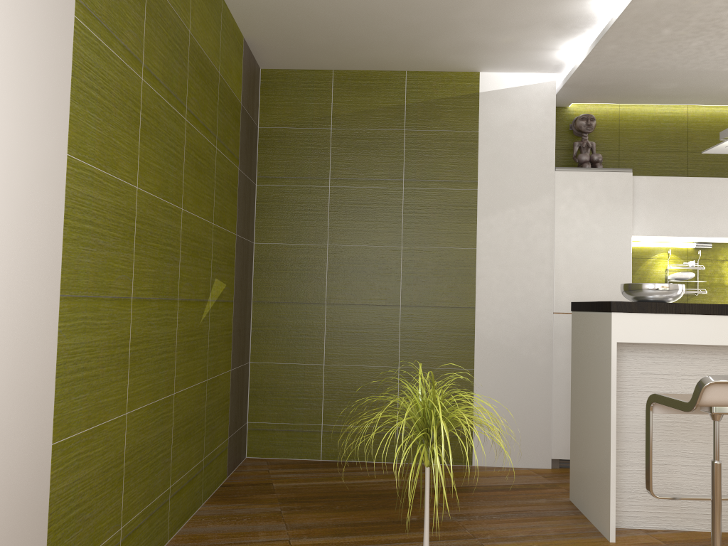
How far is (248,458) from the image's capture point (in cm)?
435

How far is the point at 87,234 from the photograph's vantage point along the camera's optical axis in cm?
198

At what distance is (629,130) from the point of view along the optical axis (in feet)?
16.0

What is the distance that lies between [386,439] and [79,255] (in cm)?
289

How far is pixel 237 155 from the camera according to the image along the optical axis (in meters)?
3.91

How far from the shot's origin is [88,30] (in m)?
1.95

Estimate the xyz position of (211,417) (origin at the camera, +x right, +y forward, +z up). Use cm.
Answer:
(-84, 347, -80)

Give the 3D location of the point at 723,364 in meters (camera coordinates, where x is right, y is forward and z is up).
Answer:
(1.82, 3.19, -0.46)

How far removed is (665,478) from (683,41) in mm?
2459

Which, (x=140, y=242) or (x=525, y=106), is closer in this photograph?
(x=140, y=242)

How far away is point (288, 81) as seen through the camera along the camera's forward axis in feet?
14.8

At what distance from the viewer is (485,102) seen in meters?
4.45

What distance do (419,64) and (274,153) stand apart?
118 cm

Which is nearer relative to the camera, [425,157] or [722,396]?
[722,396]

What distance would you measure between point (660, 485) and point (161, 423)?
244 centimetres

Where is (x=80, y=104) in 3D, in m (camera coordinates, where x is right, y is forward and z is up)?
(-0.86, 1.91, 0.51)

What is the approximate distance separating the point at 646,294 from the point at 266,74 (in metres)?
2.94

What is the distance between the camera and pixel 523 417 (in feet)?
14.2

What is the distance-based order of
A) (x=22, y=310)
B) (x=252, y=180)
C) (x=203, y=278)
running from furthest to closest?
1. (x=252, y=180)
2. (x=203, y=278)
3. (x=22, y=310)

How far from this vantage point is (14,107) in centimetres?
158

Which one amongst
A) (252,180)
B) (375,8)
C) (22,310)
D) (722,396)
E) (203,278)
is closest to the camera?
(22,310)

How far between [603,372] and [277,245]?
92.1 inches

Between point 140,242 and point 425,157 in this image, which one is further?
point 425,157
